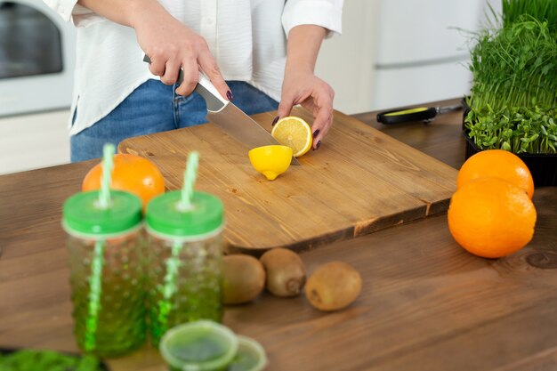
[request] Seen from the camera, which is farther off, the orange fruit at (491, 217) or the black handled utensil at (414, 114)?
[reply] The black handled utensil
[request] What's the depth of the bottle with green lid at (105, 272) in this frame? I need it in m. Roughly is fine.
[reply] 0.94 meters
[request] What's the extra depth of the kitchen knife at (230, 116) beyond the green plastic lid at (99, 216)? I need it in m. Roughly is fine.
[reply] 0.51 meters
[request] distance camera the green drinking straw at (99, 252)
I need it in m. Roughly is fine.
[reply] 0.92 meters
[request] How far would I have to move to get from the kitchen knife at (230, 116) to the green plastic lid at (99, 216) in a straight line? I need it in m. Roughly is fine.
[reply] 0.53 meters
[request] how far away is pixel (455, 280) from the camera in this shot
I need it in m. Roughly is fine.
[reply] 1.11 meters
